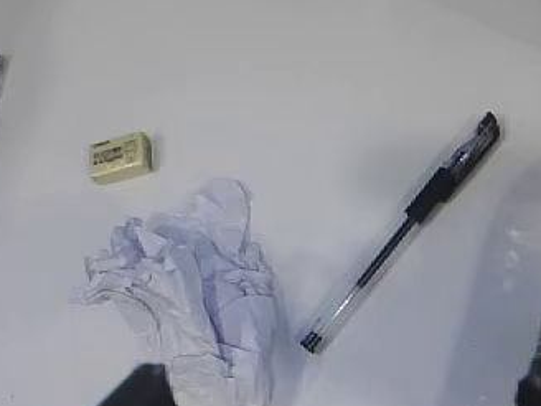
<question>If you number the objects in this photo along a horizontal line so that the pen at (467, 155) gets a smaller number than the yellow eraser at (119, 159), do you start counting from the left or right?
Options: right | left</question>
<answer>right</answer>
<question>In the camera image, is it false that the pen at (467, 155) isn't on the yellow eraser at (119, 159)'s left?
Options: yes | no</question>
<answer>no</answer>
